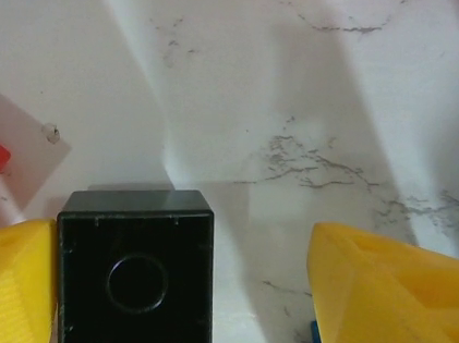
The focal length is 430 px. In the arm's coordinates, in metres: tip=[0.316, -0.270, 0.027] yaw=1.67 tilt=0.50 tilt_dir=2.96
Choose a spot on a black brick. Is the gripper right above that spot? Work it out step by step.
Black brick: pixel (136, 277)
Where the gripper would land: (186, 243)
Offset right in the picture ≈ -0.010 m
Offset up in the picture ≈ -0.004 m
Picture right, in the arm's axes = (cos(yaw), sin(yaw)) = (cos(1.67), sin(1.67)) = (-0.099, 0.995)
Picture up, in the arm's axes = (-sin(yaw), cos(yaw)) = (-0.995, -0.099)
Move = offset right × picture right + offset up × picture up = -0.010 × (-0.099, 0.995) + (-0.004) × (-0.995, -0.099) = (0.005, -0.010) m
Target = tip + move = (0.316, -0.270) + (0.005, -0.010) = (0.321, -0.280) m
Distance to move = √(0.005² + (-0.010)²) = 0.011 m
Lined up (within 0.02 m)? 0.011 < 0.02, so yes
